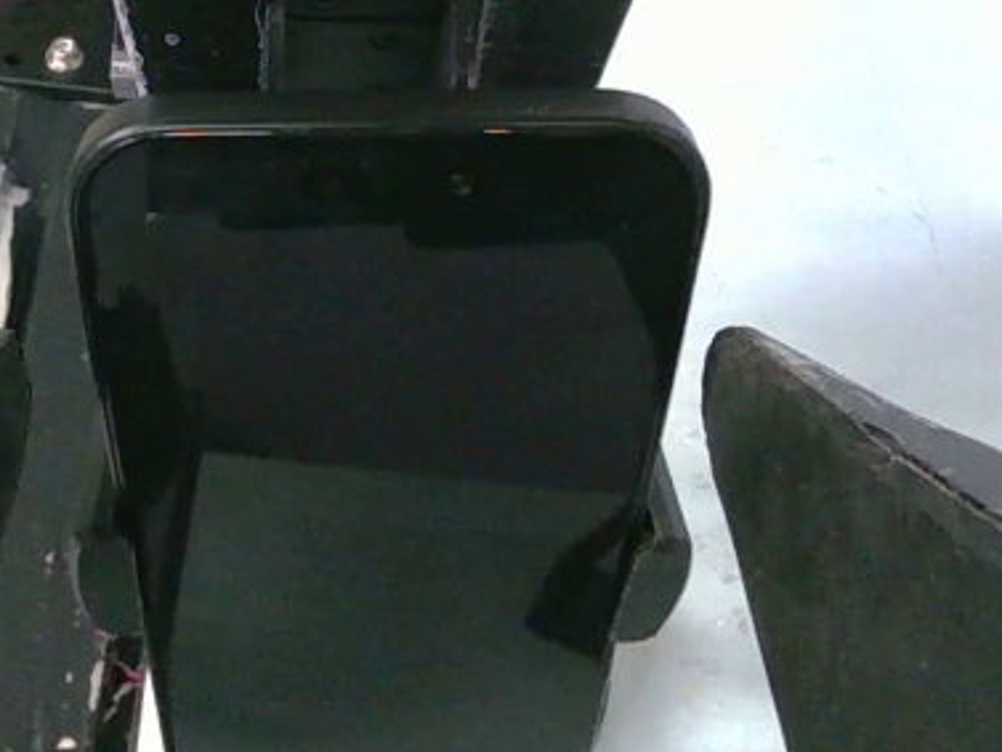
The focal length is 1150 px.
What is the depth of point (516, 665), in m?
0.170
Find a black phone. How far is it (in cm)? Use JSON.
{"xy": [386, 455], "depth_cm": 14.5}
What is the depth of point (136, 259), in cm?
12.7
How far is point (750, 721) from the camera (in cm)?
37.0
